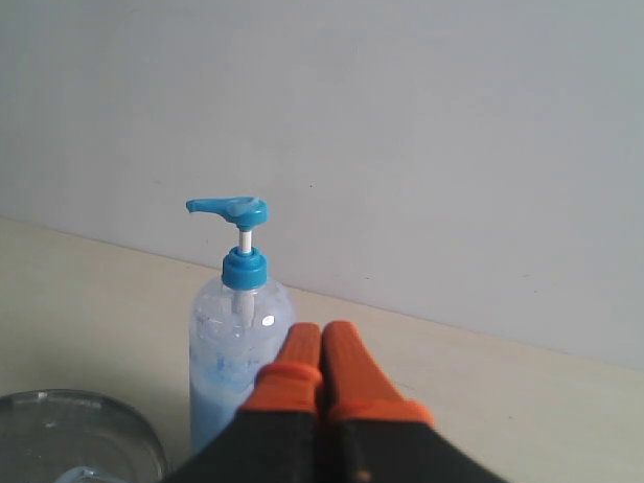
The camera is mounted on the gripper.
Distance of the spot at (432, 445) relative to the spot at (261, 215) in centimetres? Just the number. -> 31.5
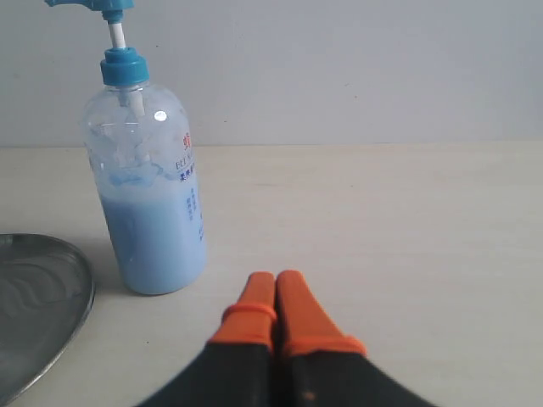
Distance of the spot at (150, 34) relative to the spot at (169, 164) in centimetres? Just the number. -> 36.7
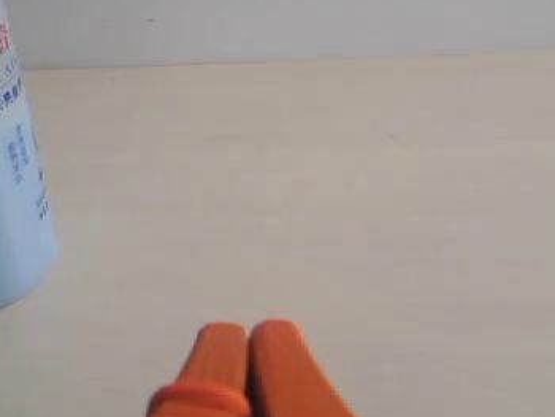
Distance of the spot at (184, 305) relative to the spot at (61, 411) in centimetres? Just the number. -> 9.0
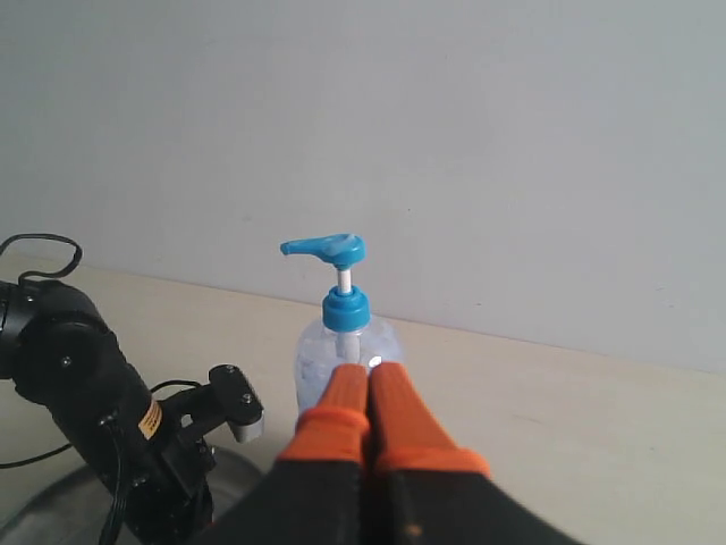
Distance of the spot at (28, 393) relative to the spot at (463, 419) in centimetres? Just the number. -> 41.5
